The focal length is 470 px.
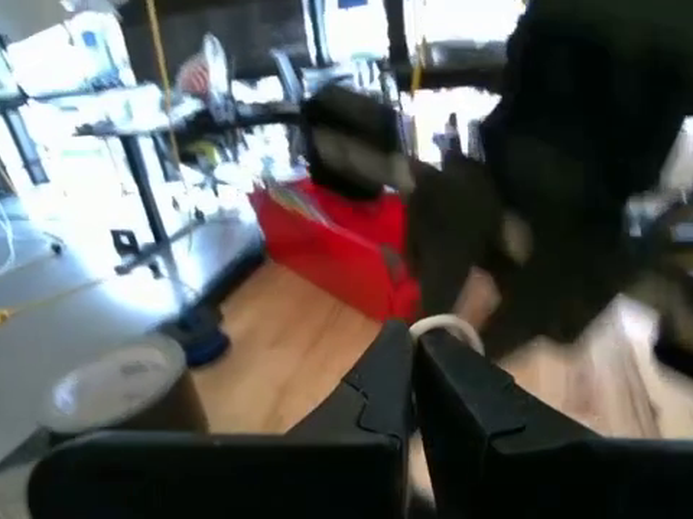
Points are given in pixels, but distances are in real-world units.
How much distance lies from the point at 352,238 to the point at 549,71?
348mm

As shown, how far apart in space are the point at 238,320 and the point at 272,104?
2.025m

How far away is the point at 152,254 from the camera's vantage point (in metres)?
3.014

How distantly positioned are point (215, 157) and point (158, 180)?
45.9 cm

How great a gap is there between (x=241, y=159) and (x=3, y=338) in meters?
1.842

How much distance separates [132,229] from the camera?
3.262 meters

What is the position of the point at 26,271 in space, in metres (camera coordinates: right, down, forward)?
(-2.033, 0.079, 2.984)

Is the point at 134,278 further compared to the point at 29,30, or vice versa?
the point at 29,30

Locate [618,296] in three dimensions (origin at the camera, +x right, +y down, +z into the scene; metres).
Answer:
(0.080, 0.011, 0.135)

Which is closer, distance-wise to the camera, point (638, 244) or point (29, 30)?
point (638, 244)

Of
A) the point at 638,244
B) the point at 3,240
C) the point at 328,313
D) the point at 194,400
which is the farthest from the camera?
the point at 3,240

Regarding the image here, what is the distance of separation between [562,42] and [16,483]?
14.97 inches

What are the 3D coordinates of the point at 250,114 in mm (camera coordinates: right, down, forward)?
(-470, -712, 2306)

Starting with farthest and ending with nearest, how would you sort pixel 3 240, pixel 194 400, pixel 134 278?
pixel 3 240 → pixel 134 278 → pixel 194 400

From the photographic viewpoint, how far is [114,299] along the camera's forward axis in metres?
2.492

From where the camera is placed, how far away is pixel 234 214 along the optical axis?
341.5 cm

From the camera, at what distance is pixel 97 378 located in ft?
1.215

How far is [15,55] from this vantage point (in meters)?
3.839

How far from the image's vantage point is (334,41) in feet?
10.577

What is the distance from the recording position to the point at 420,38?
3.595ft

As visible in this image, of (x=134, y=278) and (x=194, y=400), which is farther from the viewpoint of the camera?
(x=134, y=278)

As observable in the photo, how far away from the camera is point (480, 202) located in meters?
0.140

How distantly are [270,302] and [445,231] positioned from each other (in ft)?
1.484
